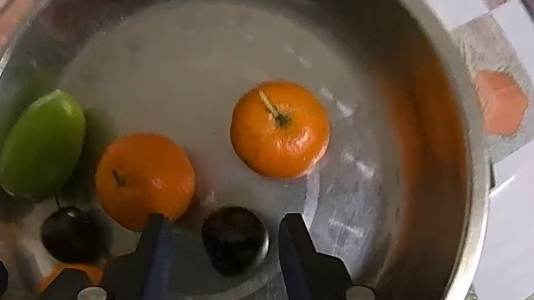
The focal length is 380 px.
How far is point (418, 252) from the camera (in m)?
0.13
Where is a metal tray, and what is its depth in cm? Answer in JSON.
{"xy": [186, 14], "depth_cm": 18.5}
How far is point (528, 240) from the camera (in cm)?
11.9
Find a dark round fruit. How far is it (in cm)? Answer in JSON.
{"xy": [235, 237], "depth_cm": 13.5}
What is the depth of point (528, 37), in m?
0.14
